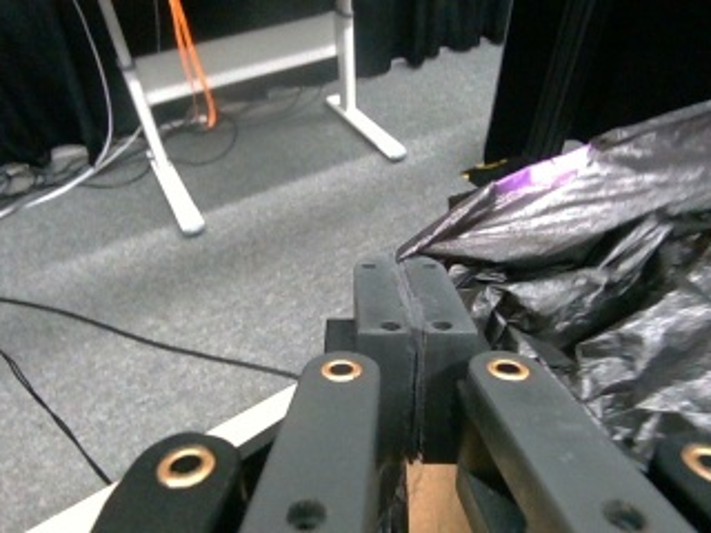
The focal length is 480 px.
the spot at pixel (509, 87) depth ... 1.39 m.
3D dist the spot at pixel (509, 87) to the spot at pixel (527, 45) ... 0.13 m.
the spot at pixel (389, 185) depth from viewpoint ... 1.61 m.
depth of the spot at pixel (38, 83) ... 1.56 m.
the spot at pixel (256, 276) distance from lens ... 1.34 m.
depth to the spot at pixel (658, 247) ... 0.16 m.
closer: the spot at pixel (254, 81) or the spot at pixel (527, 45) ... The spot at pixel (527, 45).
